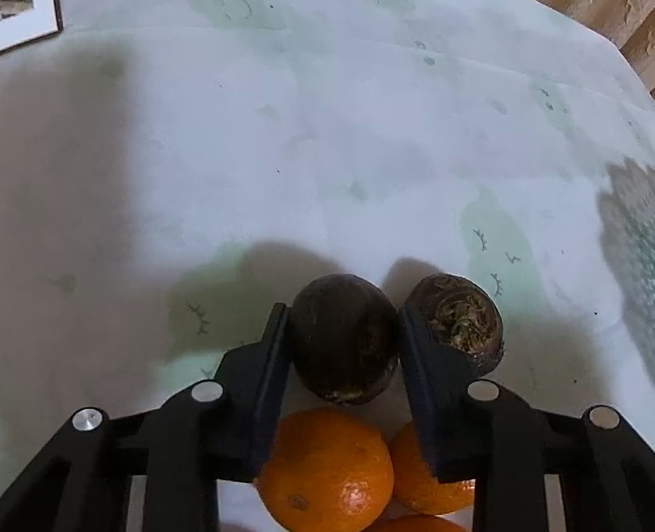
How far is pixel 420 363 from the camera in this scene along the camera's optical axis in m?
0.093

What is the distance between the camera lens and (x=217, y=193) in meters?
0.149

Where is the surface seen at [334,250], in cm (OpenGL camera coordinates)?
(0.3, 0.6, -15.5)

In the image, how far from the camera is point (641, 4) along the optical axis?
1.606 ft

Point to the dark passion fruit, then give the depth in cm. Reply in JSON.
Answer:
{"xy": [342, 348], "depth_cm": 10.9}

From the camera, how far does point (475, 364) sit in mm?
131

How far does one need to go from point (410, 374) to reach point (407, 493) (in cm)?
4.0

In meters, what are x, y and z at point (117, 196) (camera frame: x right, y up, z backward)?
(-0.079, 0.024, -0.137)

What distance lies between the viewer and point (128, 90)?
0.506 ft

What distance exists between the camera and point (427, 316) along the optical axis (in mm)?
134

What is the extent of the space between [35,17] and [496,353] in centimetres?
26.1

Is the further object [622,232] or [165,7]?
[622,232]

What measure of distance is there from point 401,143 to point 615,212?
0.166m

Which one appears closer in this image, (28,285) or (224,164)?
(28,285)

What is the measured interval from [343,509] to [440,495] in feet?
0.096

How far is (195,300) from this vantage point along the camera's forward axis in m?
0.132

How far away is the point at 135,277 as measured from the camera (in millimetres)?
129

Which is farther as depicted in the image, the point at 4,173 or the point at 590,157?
the point at 590,157
